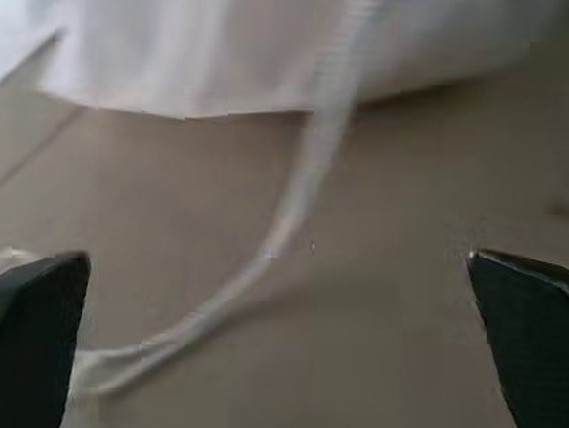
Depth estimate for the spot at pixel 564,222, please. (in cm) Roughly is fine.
14 cm
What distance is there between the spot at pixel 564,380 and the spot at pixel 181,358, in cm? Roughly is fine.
9 cm
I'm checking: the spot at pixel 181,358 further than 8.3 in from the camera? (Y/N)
N
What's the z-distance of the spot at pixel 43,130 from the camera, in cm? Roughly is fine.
23 cm
